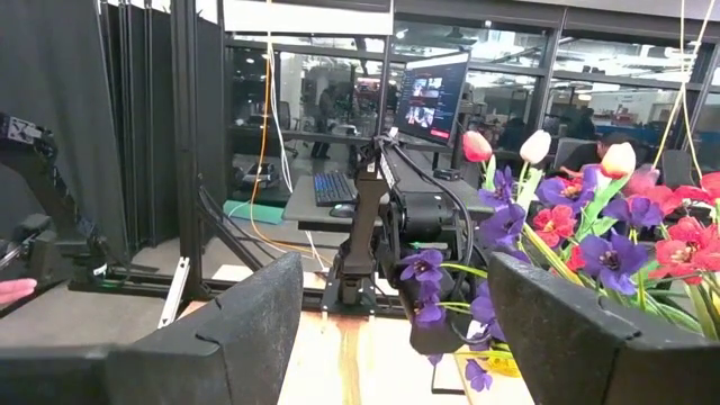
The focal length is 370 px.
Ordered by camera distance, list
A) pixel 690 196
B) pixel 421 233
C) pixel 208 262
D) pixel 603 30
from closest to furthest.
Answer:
pixel 690 196 < pixel 421 233 < pixel 208 262 < pixel 603 30

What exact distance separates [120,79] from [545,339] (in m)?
2.948

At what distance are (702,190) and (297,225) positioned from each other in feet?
3.751

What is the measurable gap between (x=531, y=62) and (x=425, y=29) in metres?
1.056

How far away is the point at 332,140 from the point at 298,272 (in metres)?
3.592

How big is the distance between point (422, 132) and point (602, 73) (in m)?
3.013

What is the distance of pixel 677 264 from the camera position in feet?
0.681

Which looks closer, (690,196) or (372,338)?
(690,196)

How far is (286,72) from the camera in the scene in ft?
11.376

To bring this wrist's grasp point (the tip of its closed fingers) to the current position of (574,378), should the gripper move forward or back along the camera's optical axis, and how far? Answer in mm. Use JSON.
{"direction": "back", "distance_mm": 40}

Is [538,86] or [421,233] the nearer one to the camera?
[421,233]

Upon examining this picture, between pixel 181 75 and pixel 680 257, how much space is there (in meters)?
0.779

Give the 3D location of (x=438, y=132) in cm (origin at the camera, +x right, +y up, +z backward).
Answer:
(25.8, 25.7, -132.2)

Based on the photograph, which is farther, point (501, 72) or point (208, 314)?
point (501, 72)

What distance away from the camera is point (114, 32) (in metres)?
2.287

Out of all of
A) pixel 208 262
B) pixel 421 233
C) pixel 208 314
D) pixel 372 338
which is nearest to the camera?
pixel 208 314

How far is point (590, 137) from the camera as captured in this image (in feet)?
11.790

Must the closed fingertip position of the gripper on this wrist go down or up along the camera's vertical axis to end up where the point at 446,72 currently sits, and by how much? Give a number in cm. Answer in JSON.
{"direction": "up", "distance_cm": 49.9}

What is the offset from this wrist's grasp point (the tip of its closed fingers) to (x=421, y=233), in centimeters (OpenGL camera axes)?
(4.8, -1.4, -28.6)

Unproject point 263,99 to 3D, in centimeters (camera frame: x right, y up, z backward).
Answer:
(-99.5, 99.6, -350.1)

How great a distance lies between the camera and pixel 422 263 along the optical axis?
35.5 centimetres

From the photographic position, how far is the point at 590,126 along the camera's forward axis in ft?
11.718

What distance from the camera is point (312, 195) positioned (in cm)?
148.4

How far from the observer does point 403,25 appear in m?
3.370

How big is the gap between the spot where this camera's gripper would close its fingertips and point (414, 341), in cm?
27.0

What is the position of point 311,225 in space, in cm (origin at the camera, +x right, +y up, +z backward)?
(-19.5, -7.8, -126.7)

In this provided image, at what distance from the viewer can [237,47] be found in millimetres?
3381
